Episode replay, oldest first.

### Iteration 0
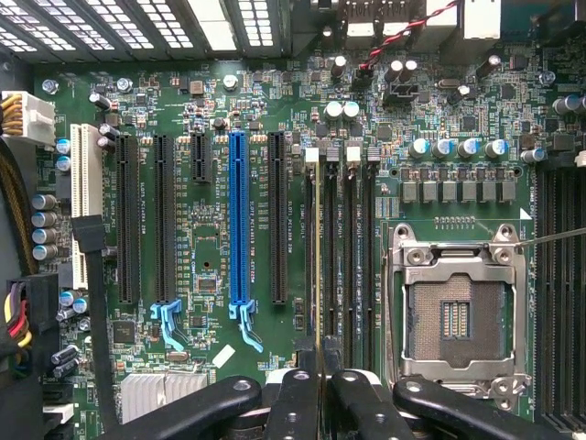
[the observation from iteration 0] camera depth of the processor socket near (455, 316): 194 mm.

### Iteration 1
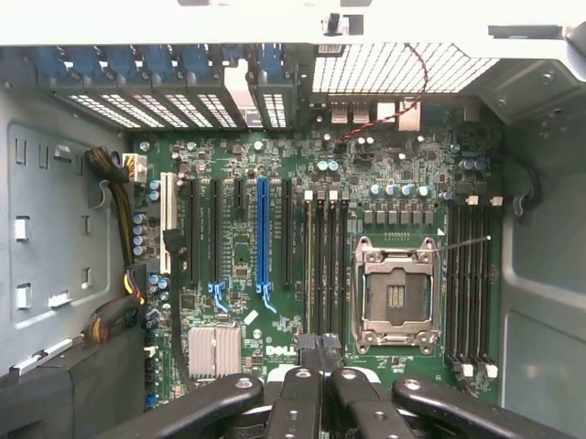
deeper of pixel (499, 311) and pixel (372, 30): Pixel (499, 311).
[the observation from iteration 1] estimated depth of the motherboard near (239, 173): 318 mm.
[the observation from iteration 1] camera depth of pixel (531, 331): 277 mm.
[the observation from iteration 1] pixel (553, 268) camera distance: 259 mm.
